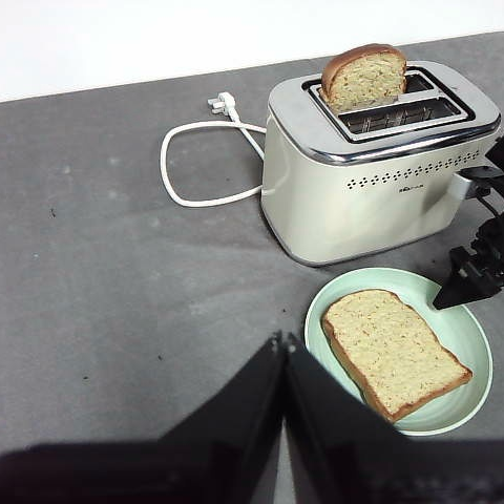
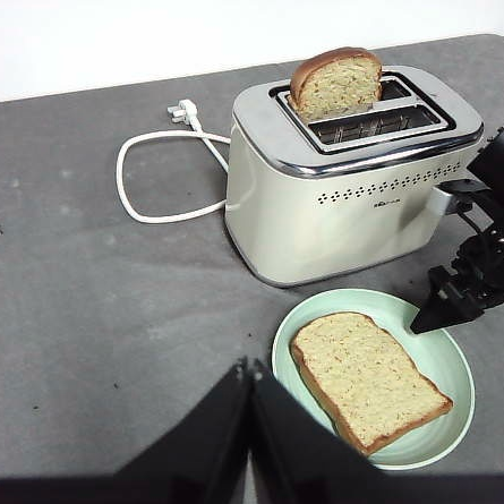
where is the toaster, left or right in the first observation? Right
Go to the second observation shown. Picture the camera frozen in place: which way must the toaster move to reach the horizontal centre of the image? Left
